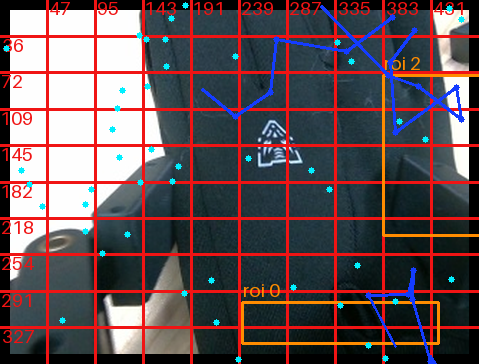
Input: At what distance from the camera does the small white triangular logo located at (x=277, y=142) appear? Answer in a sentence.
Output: The small white triangular logo located at (x=277, y=142) lies at roughly 0.097 metres from the camera.
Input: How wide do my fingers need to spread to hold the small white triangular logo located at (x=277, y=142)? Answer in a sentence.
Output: To grasp the small white triangular logo located at (x=277, y=142), the gripper must open about 0.012 metres.
